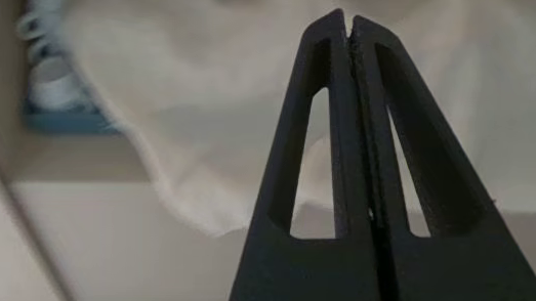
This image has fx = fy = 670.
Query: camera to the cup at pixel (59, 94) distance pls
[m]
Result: Approximately 0.879 meters.
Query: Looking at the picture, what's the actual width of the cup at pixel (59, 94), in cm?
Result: About 7.0 centimeters.
